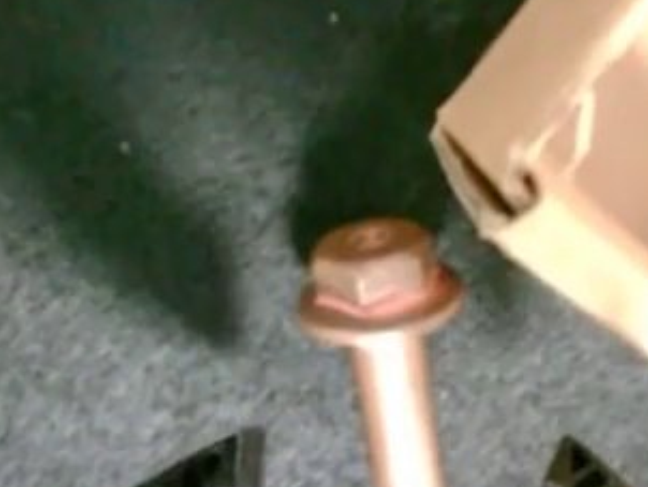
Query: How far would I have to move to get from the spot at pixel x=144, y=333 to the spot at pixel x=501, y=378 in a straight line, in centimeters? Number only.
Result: 5.1
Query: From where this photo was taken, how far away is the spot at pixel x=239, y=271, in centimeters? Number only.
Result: 12.9
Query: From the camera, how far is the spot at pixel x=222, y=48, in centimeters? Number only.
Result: 12.0
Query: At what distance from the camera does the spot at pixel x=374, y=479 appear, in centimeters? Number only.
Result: 12.9
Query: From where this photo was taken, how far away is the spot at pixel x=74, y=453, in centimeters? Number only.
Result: 13.6
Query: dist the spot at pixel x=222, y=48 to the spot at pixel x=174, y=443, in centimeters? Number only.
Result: 5.5
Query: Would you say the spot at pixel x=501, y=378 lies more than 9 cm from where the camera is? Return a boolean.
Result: True
